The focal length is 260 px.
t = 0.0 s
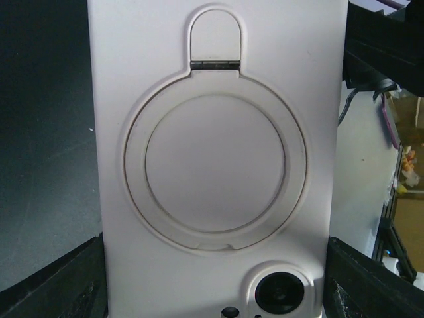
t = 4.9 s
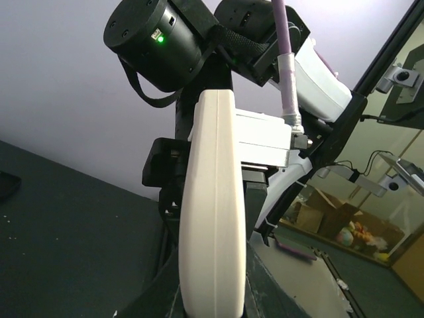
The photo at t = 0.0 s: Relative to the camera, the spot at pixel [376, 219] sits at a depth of 62.3 cm.
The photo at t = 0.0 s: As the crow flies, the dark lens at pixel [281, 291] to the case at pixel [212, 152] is 5.1 cm.
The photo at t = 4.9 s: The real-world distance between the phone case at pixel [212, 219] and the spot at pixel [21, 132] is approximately 76.5 cm.
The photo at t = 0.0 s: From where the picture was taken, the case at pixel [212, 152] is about 8.1 cm away.
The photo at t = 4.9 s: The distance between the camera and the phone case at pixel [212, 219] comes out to 6.4 cm.
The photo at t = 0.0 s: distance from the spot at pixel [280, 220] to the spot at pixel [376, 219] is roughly 66.8 cm
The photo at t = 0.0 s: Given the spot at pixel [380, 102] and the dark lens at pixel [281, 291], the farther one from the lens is the spot at pixel [380, 102].
